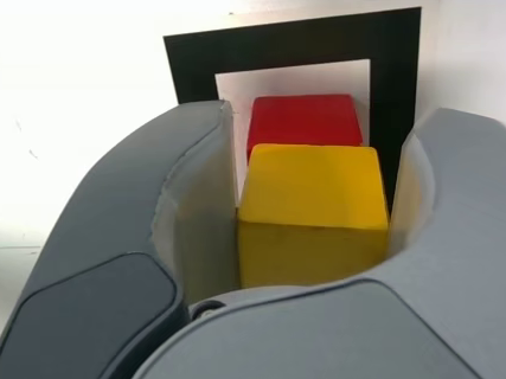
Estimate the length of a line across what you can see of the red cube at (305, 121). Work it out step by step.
Real size: about 4.0 cm
Edge pixels: (249, 128), (357, 115)
Apparent size = sqrt((357 - 249)^2 + (128 - 115)^2) = 109 px
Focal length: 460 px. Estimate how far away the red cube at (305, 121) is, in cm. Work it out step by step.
Depth = focal length * real size / apparent size = 460 * 4.0 / 109 = 16.9 cm
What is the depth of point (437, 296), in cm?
6.0
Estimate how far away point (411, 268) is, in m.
0.064
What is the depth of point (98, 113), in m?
0.205
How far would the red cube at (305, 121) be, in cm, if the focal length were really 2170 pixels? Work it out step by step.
Depth = focal length * real size / apparent size = 2170 * 4.0 / 109 = 79.6 cm
